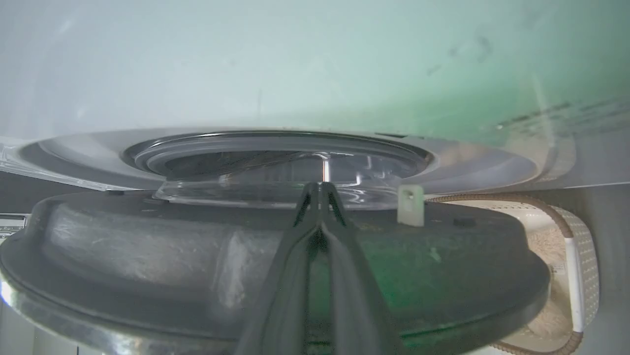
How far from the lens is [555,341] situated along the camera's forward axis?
12.10 inches

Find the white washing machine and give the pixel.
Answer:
[295,59]

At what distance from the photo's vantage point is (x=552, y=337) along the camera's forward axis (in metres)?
0.313

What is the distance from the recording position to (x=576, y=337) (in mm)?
282

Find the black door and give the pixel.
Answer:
(148, 256)
